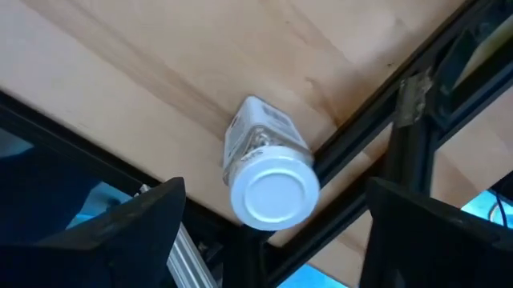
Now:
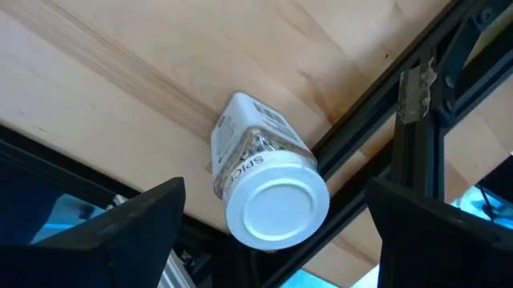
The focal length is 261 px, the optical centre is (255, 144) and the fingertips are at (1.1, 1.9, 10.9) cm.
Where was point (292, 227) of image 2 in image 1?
[287, 211]
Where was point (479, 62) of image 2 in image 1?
[480, 73]
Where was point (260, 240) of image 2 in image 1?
[260, 221]
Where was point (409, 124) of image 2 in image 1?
[403, 128]
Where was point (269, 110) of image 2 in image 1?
[277, 113]
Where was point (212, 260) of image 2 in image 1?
[223, 249]
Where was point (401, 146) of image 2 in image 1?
[393, 148]
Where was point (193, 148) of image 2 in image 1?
[209, 145]
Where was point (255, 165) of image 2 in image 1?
[255, 157]
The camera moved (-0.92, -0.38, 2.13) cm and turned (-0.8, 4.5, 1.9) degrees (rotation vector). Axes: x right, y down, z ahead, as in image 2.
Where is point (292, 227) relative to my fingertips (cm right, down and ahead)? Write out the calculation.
Same point in image 1: (287, 211)
Lens distortion: small
Without the rotation = (287, 211) rotated by (0.8, -4.5, -1.9) degrees = (268, 206)
Parallax in x = 268 - 292 = -24 px
Pixels from centre = 268 - 255 = 13 px
Depth = (focal length × move right - pixels from centre × move ahead) / parallax = (261 × (-0.92) - 13 × 2.13) / (-24) = (-240.12 - 27.69) / (-24) = -267.81 / (-24) = 11.2 cm
Right of the camera = (x - centre x) × depth / focal length = (292 - 255) × 11.2 / 261 = 1.6 cm
Down from the camera = (y - centre y) × depth / focal length = (227 - 144) × 11.2 / 261 = 3.6 cm
Offset = (right, down, depth) - fingertips = (1.6, 3.6, 11.2) - (1.1, 1.9, 10.9) = (0.5, 1.7, 0.3) cm
Would closing now pinch that exact spot? maybe
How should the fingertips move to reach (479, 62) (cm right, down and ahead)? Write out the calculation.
Same point in image 1: (480, 73)
Lens distortion: small
Without the rotation = (480, 73) rotated by (0.8, -4.5, -1.9) degrees = (445, 67)
Parallax in x = 445 - 479 = -34 px
Pixels from centre = 445 - 255 = 190 px
Depth = (focal length × move right - pixels from centre × move ahead) / parallax = (261 × (-0.92) - 190 × 2.13) / (-34) = (-240.12 - 404.7) / (-34) = -644.82 / (-34) = 19.0 cm
Right of the camera ≈ 16.6 cm
Down from the camera ≈ -6.0 cm
Offset = (right, down, depth) - fingertips = (16.6, -6.0, 19.0) - (1.1, 1.9, 10.9) = (15.5, -7.9, 8.1) cm
Would closing now pinch that exact spot? no
